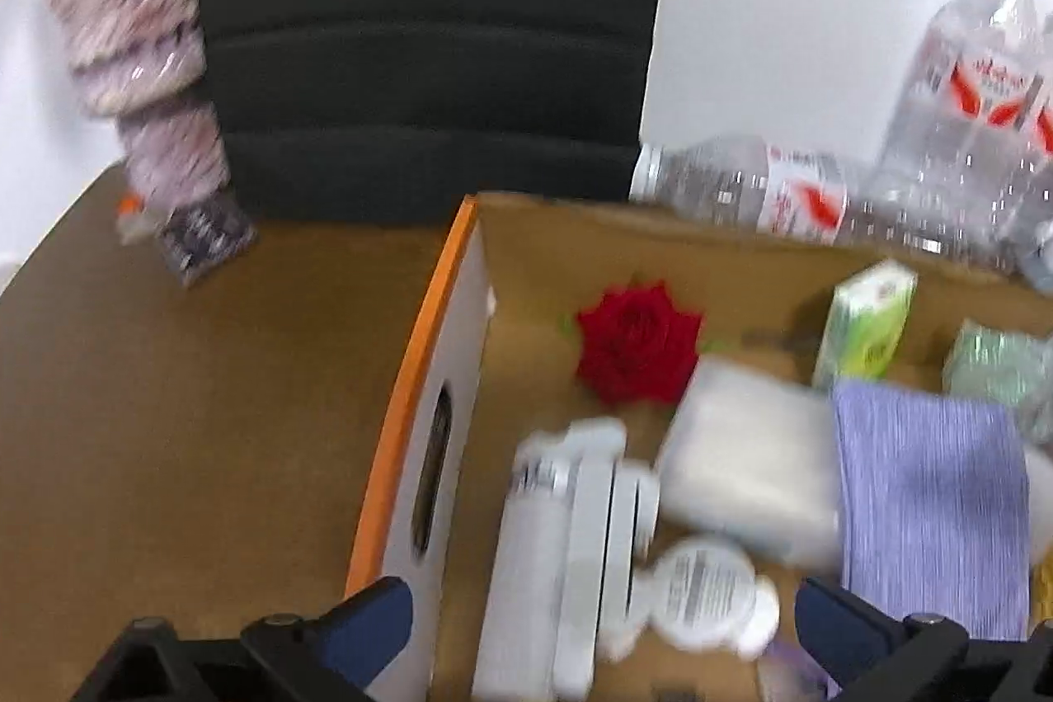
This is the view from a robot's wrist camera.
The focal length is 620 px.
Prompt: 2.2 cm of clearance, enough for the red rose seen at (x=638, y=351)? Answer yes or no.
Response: no

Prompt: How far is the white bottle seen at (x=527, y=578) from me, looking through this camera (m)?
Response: 0.200 m

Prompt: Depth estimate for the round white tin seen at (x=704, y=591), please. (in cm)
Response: 21.4 cm

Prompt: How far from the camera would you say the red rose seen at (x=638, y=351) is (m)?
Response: 0.257 m

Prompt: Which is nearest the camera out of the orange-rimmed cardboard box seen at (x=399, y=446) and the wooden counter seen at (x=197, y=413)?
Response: the orange-rimmed cardboard box

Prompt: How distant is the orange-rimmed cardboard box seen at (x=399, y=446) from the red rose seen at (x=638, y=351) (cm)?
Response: 11.6 cm

